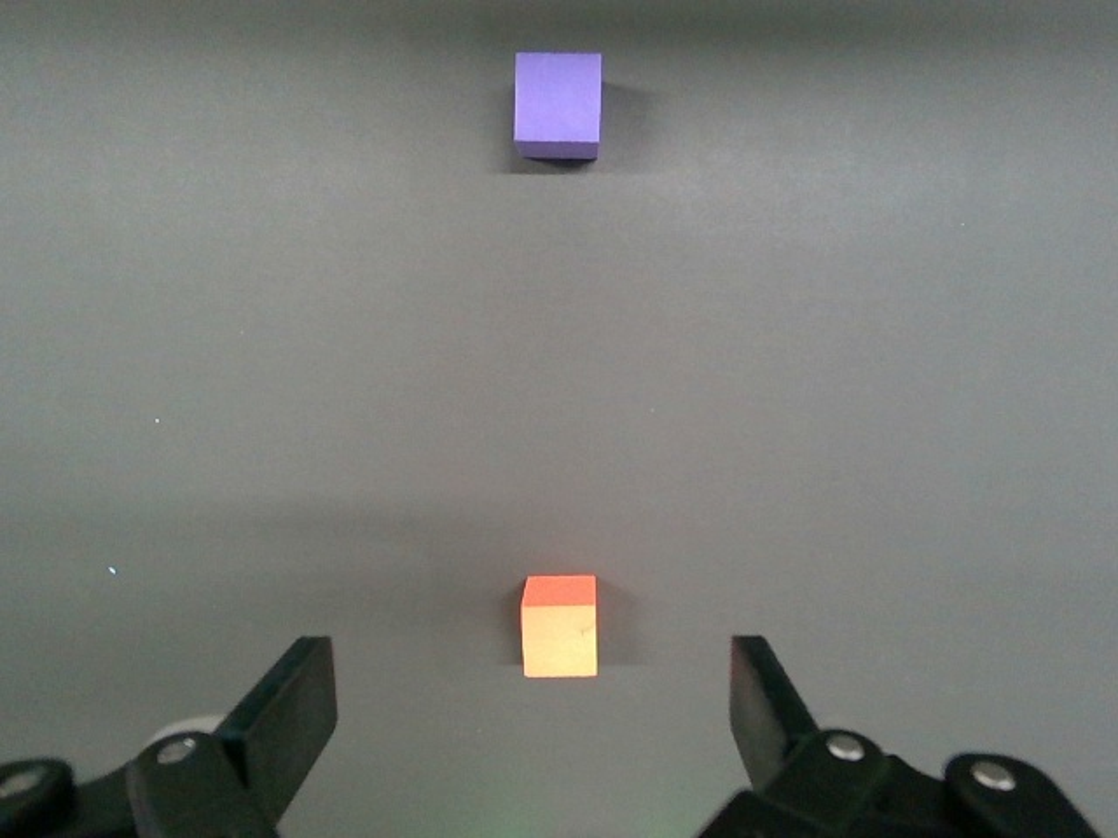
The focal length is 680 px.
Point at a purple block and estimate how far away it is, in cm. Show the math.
Location: (556, 126)
Edges: (516, 104), (600, 107)
Size in the image = sqrt((600 - 516)^2 + (107 - 104)^2) = 84 px
Actual size ≈ 6.0 cm
Depth = focal length * actual size / size in the image = 680 * 6.0 / 84 = 48.6 cm
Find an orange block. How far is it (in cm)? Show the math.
Location: (561, 603)
Edges: (558, 576), (558, 676)
Size in the image = 676 - 576 = 100 px
Actual size ≈ 8.1 cm
Depth = focal length * actual size / size in the image = 680 * 8.1 / 100 = 55.1 cm
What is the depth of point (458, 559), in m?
0.60
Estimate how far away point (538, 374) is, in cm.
57.1
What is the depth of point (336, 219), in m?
0.56
